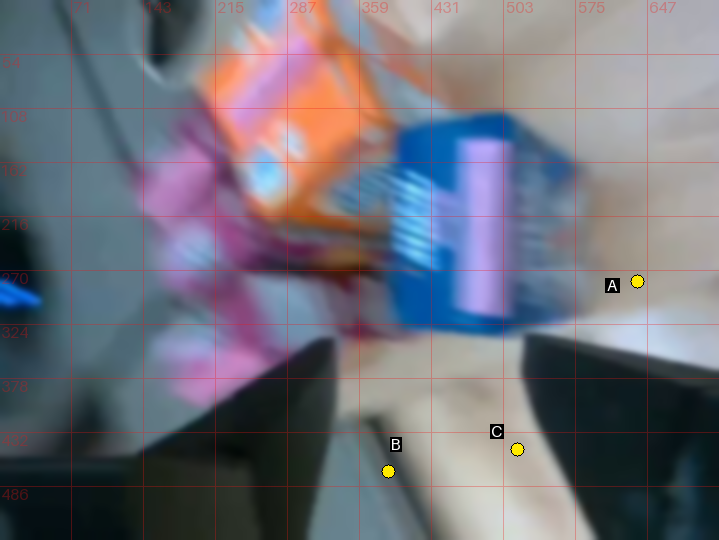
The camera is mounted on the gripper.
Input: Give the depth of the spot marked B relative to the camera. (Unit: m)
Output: 0.503 m.
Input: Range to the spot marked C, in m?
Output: 0.425 m.
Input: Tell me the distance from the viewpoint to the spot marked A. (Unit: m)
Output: 0.226 m.
